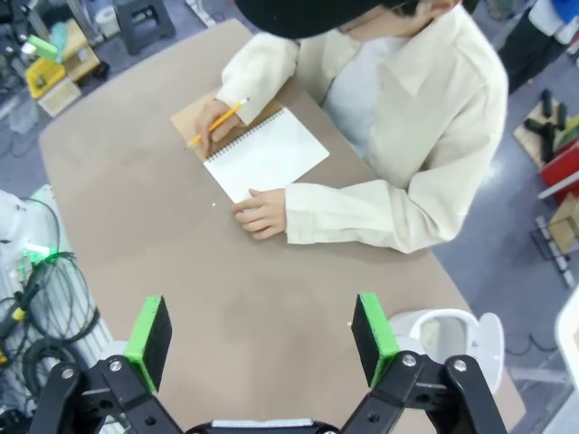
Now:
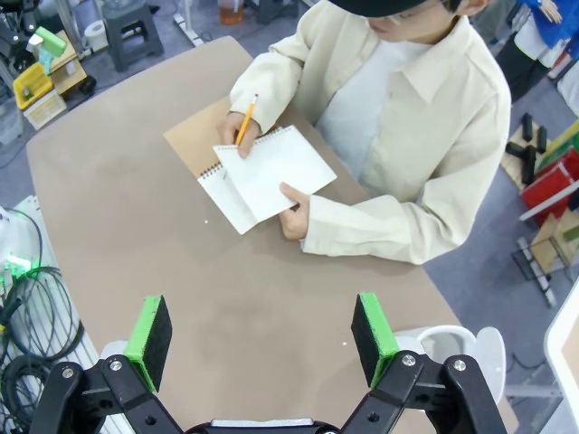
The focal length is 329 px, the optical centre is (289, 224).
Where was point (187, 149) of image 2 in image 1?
[195, 134]
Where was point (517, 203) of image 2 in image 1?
[536, 181]
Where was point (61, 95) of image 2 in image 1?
[74, 82]
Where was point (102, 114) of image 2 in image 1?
[111, 102]
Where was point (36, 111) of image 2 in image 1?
[51, 99]
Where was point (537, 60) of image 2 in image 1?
[553, 36]
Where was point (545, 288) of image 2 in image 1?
[563, 269]
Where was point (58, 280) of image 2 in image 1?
[75, 265]
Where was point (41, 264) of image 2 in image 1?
[59, 250]
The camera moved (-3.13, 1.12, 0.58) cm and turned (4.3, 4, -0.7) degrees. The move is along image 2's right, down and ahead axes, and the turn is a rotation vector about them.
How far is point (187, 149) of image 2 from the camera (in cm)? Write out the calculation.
In image 1: (195, 134)
Lens distortion: too large to triangulate
Depth ≈ 63.0 cm
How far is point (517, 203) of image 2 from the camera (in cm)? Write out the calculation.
In image 1: (536, 181)
Lens distortion: too large to triangulate
Depth ≈ 177.2 cm
